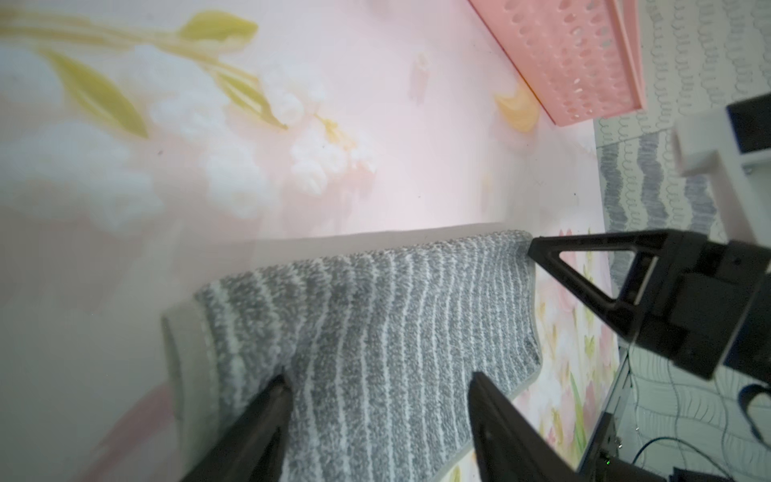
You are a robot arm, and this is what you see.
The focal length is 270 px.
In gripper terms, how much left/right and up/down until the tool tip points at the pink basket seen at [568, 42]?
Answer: Slide 169mm to the right and 123mm up.
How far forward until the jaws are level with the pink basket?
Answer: 228mm.
